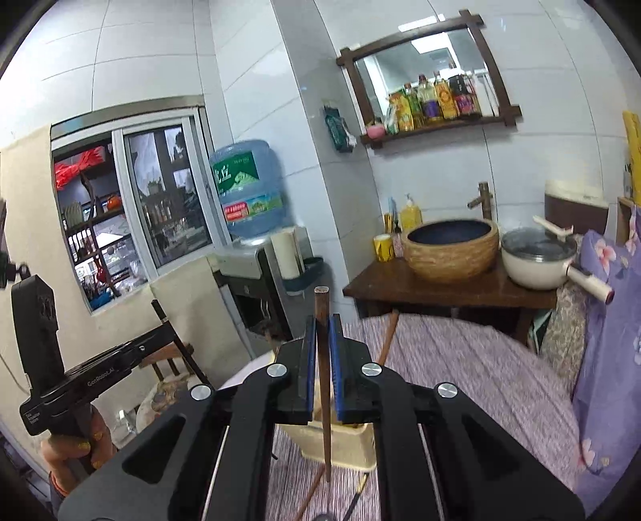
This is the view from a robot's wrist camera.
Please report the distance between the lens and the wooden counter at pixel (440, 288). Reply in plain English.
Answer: Its depth is about 73.6 centimeters.
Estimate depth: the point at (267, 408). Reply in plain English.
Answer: It's roughly 6.1 centimeters from the lens.
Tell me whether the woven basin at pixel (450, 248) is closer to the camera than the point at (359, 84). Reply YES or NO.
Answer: YES.
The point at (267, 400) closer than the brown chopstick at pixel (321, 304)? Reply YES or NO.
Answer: YES.
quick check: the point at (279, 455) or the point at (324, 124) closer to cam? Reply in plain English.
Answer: Looks like the point at (279, 455).
